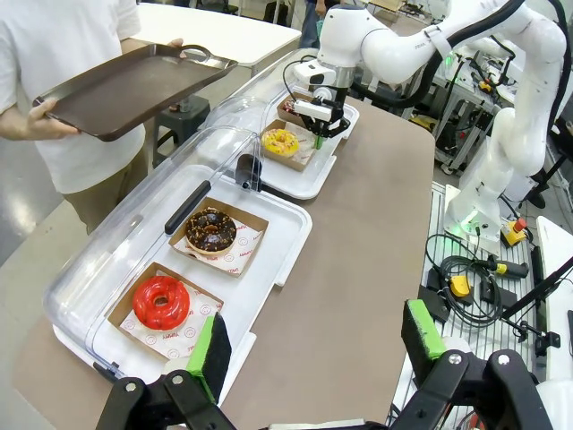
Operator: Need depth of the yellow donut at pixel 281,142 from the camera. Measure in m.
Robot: Depth: 0.771 m.
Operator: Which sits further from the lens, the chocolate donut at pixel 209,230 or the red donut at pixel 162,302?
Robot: The chocolate donut is further away.
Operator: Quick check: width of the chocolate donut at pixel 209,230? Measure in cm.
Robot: Roughly 9.1 cm.
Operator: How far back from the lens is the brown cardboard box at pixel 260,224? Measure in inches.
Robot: 24.3 in from the camera.
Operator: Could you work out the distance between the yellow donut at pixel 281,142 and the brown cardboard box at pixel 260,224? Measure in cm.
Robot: Roughly 25.0 cm.
